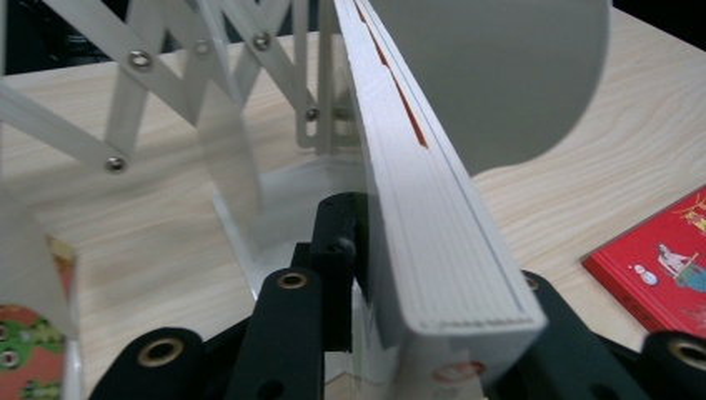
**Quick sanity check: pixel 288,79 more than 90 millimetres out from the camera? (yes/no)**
yes

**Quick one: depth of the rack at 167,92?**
The rack at 167,92 lies at roughly 171 millimetres from the camera.

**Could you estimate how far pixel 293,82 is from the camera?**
The camera is separated from pixel 293,82 by 191 millimetres.

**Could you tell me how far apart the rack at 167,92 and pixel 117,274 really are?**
The straight-line distance between the rack at 167,92 and pixel 117,274 is 101 millimetres.

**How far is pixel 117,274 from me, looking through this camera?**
The range from the camera to pixel 117,274 is 192 millimetres.

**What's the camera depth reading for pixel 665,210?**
The depth of pixel 665,210 is 255 millimetres.

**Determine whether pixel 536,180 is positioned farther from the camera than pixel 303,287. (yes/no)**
yes

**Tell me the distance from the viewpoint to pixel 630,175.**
The camera is separated from pixel 630,175 by 293 millimetres.

